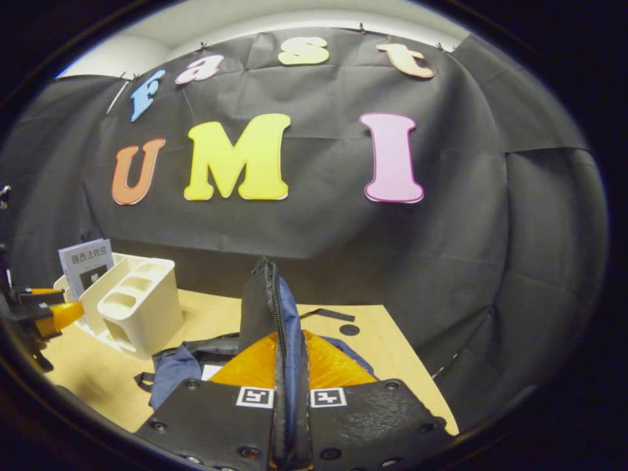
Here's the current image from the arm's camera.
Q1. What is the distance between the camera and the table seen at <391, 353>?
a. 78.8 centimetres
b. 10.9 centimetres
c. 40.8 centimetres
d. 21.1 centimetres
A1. c

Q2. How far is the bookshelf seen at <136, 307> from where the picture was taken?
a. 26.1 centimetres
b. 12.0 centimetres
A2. a

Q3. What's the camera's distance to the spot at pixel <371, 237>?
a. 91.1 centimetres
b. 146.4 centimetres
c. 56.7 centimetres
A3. c

